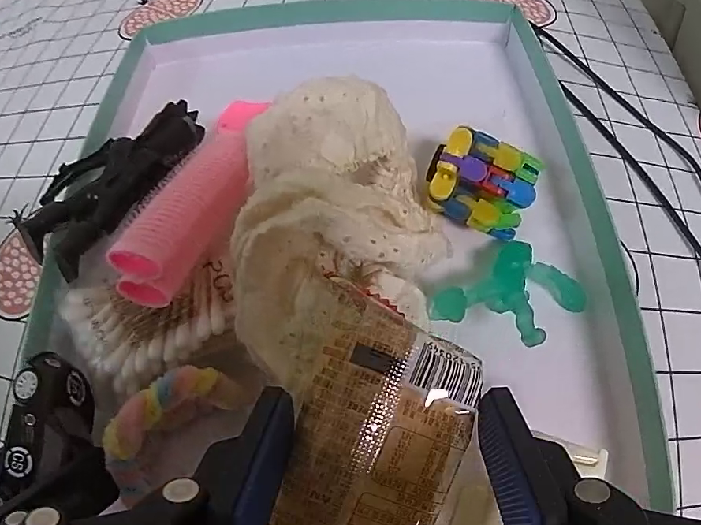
Q: Work out how far the colourful block toy located at [482, 180] is from the camera's viewpoint. In centimeters, please.
A: 17.8 centimetres.
Q: For a 9 centimetres opening, is the colourful block toy located at [482, 180] narrow enough? Return a boolean.
A: True
Q: Depth estimate for the pink hair roller located at [158, 251], please. In centimeters, please.
A: 13.0 centimetres.
